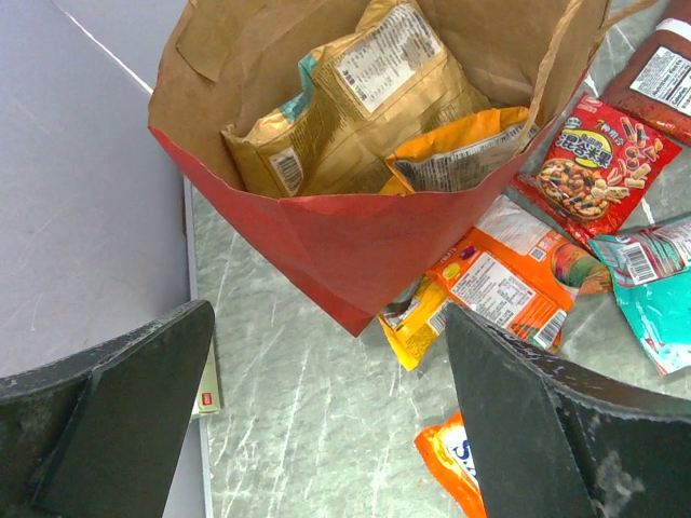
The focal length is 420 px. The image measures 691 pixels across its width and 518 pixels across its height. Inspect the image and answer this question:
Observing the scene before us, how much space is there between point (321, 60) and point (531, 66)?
0.648ft

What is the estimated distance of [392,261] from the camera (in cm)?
27.8

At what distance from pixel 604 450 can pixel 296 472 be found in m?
0.429

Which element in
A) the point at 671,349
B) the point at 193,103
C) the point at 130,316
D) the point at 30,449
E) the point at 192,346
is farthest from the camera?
the point at 130,316

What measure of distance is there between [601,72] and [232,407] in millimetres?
558

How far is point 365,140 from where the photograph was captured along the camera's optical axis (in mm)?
428

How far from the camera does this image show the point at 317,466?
433 millimetres

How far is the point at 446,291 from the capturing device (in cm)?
40.6

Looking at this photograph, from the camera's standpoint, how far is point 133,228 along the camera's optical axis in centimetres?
49.2

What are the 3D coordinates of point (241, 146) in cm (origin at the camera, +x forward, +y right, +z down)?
(34.7, -8.5, -9.5)

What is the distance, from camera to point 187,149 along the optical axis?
302 mm

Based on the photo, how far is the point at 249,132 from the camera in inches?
13.61

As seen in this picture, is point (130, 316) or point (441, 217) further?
point (130, 316)

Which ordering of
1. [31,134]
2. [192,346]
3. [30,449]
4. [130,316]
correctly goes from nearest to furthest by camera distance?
1. [30,449]
2. [192,346]
3. [31,134]
4. [130,316]

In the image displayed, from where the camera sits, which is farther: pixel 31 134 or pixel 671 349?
pixel 31 134

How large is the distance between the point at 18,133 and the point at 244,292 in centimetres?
26.5

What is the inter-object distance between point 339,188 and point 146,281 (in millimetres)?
252

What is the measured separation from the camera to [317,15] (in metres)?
0.379

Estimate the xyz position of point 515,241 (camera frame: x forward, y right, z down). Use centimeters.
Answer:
(40.2, 16.3, -2.0)

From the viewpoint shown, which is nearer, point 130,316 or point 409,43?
point 409,43

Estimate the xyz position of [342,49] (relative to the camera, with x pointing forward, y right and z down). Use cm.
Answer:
(37.1, -0.1, -18.8)

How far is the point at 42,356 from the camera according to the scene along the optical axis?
346mm

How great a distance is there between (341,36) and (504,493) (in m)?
0.407
